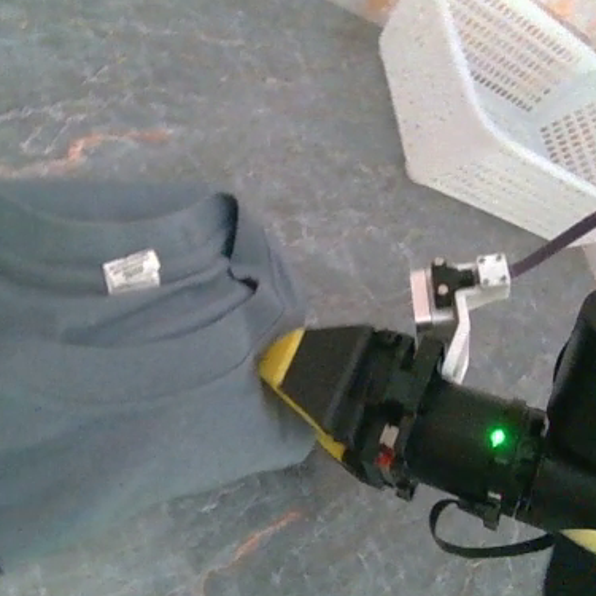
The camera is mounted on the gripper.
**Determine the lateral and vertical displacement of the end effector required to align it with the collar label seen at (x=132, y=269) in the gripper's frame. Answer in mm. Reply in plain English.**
The alignment correction needed for the collar label seen at (x=132, y=269) in the end effector's frame is 58 millimeters to the left and 37 millimeters down.

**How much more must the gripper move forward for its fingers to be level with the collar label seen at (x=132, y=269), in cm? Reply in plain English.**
Along the tool axis, the collar label seen at (x=132, y=269) sits beyond the tool tip by 22.9 centimeters.

